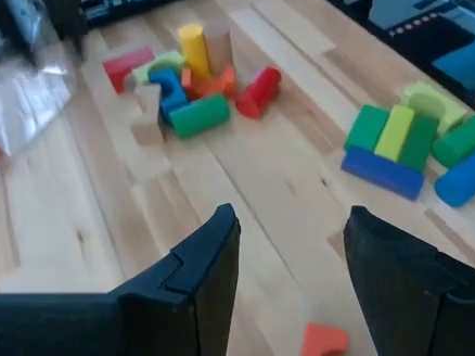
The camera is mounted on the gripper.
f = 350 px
### Given a 0.7 inches finger opening, is the red cylinder located at <258, 96> narrow enough?
no

### Does the green cylinder located at <205, 113> measure over 0.67 inches across?
yes

### The spot occupied by the green cylinder located at <205, 113> is where the red cylinder located at <258, 96> needs to end up; what move in the camera's left/right, up/down and forward/back directions gets it there? Give it in inches. Use signs: + is right and down and forward.
-2.2, 0.8, -0.4

